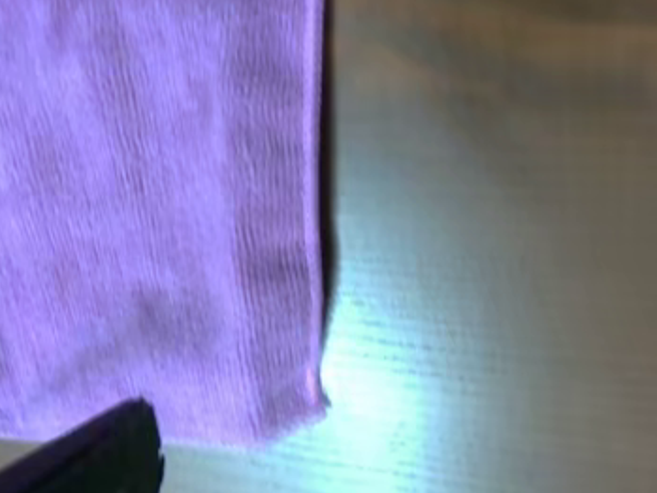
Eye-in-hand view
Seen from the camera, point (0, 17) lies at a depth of 19.6 centimeters.
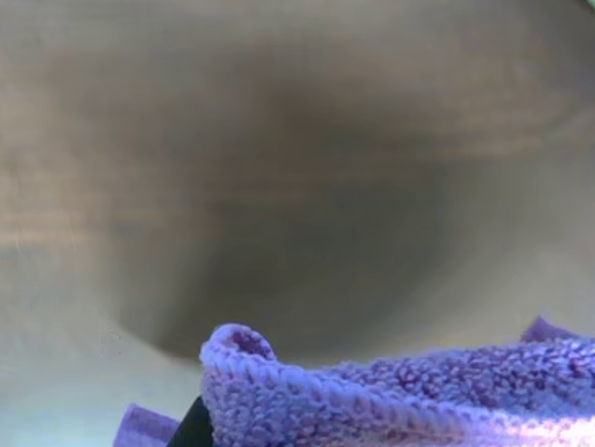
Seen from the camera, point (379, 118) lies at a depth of 48.7 centimeters.
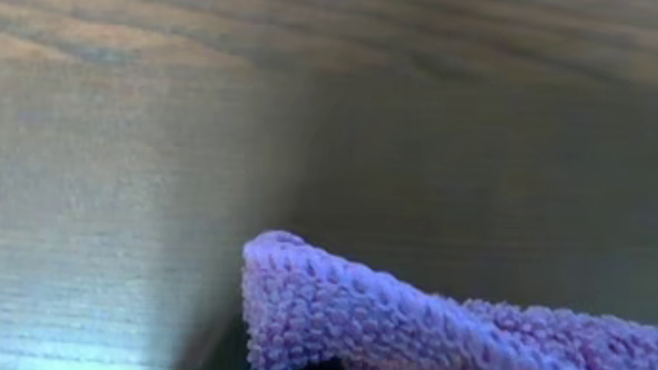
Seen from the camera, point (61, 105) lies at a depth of 28.1 centimeters.
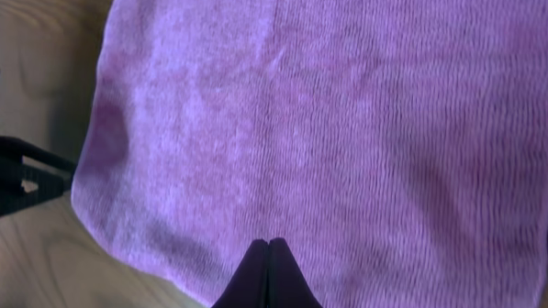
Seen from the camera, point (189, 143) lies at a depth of 21.5 centimeters.
